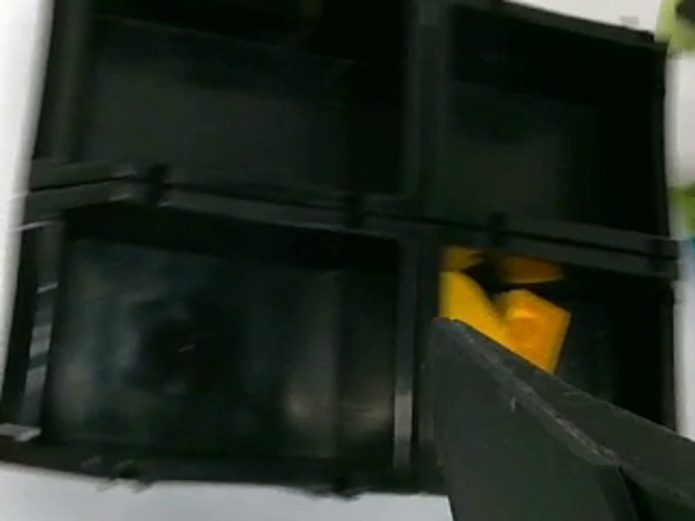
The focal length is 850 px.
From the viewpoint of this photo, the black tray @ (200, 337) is 425 mm away.
